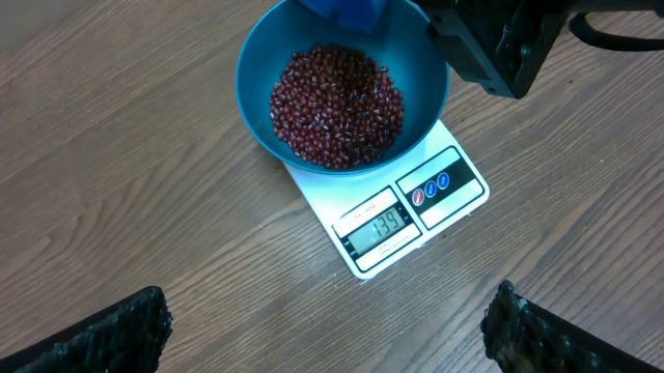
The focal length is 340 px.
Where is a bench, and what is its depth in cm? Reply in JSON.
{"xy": [125, 187], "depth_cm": 36.3}
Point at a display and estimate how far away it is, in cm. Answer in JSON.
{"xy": [382, 225], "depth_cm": 31.6}
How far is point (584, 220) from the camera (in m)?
0.320
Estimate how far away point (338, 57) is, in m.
0.317
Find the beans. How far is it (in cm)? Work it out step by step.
Pixel: (337, 104)
Endpoints: (283, 74), (393, 142)
Size in pixels = √((393 − 283)² + (142 − 74)²) = 129 px
Actual size ≈ 12.1 cm
Distance from the camera = focal length × actual size / size in pixels = 340 × 12.1 / 129 = 31.9 cm
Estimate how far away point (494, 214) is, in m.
0.327
